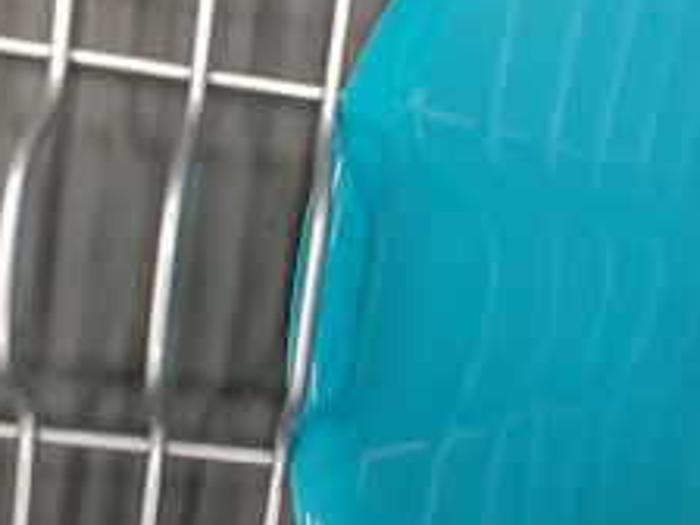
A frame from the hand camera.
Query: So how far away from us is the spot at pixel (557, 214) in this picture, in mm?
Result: It's roughly 246 mm from the lens.
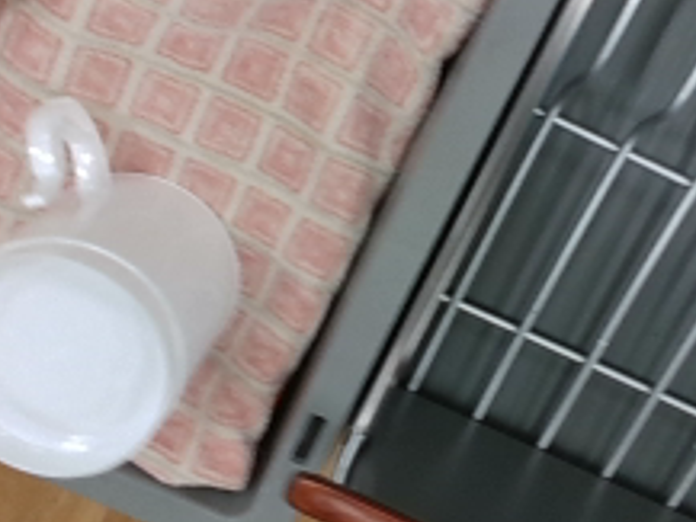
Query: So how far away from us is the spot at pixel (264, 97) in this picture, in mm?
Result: It's roughly 327 mm from the lens.
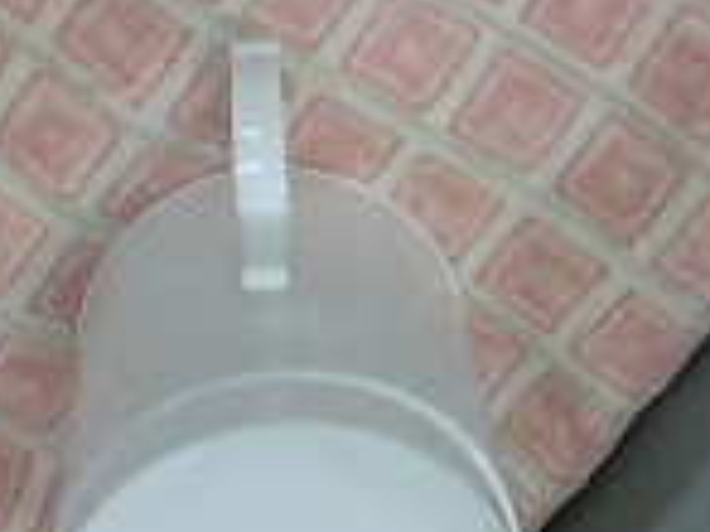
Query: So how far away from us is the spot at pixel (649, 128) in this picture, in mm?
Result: It's roughly 256 mm from the lens.
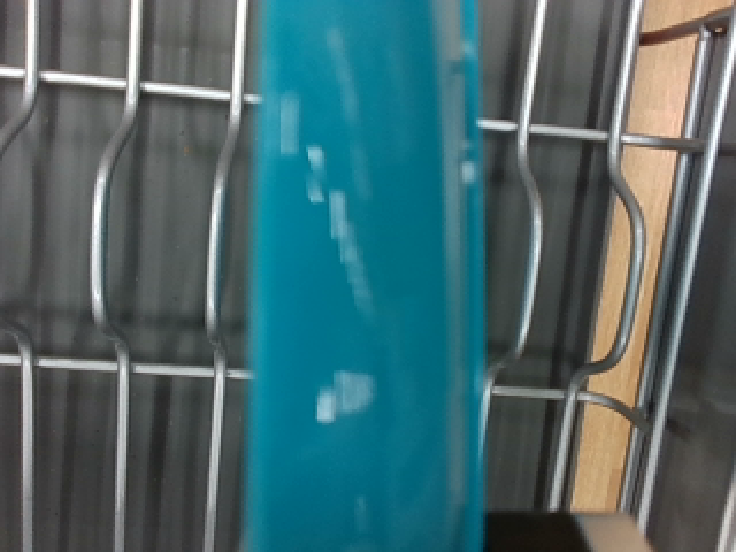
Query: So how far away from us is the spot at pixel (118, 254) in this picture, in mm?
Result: It's roughly 245 mm from the lens.
